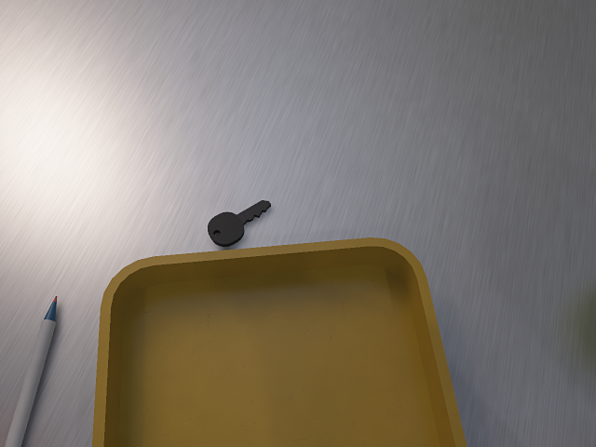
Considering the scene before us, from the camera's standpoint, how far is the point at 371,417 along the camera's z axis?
0.274 metres

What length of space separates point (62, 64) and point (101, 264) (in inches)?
6.26

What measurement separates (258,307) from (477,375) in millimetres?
120

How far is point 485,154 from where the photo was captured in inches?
14.05

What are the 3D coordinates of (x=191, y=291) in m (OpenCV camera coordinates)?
(-0.059, 0.037, 0.304)

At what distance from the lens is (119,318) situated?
0.942 ft

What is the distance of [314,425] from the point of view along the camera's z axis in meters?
0.272

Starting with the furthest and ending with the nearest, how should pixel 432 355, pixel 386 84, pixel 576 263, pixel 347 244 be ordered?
pixel 386 84 → pixel 576 263 → pixel 347 244 → pixel 432 355

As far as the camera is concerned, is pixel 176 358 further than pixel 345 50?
No

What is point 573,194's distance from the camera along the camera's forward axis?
34.4cm

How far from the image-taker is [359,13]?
416 millimetres

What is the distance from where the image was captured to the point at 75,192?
13.18 inches

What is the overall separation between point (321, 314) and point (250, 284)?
0.139 ft

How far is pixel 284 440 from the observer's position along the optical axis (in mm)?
268

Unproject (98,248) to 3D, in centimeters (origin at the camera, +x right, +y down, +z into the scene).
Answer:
(-11.5, 1.4, 31.8)

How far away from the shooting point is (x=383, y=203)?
337mm

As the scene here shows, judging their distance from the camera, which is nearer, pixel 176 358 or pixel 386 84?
pixel 176 358

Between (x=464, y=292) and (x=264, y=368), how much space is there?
119mm

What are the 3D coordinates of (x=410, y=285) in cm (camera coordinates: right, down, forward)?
(6.0, 3.3, 29.7)

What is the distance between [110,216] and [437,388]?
0.206 m

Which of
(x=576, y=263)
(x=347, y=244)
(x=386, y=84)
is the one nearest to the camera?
(x=347, y=244)

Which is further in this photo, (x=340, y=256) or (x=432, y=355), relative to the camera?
(x=340, y=256)

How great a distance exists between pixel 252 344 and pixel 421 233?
11.9 cm
